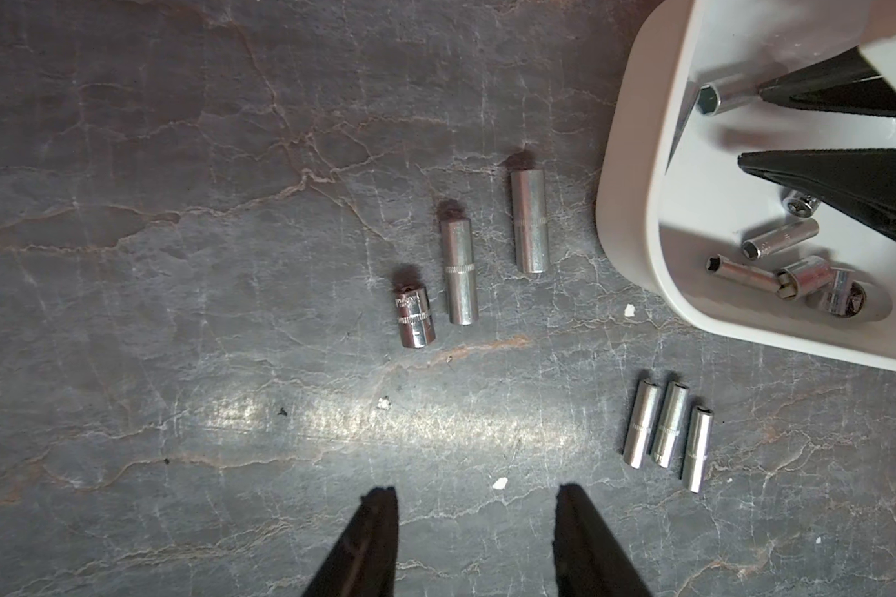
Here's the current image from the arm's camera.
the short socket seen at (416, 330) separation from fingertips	12 cm
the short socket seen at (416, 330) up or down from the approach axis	down
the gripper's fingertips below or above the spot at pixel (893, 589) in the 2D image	above
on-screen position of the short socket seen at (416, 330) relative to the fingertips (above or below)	above
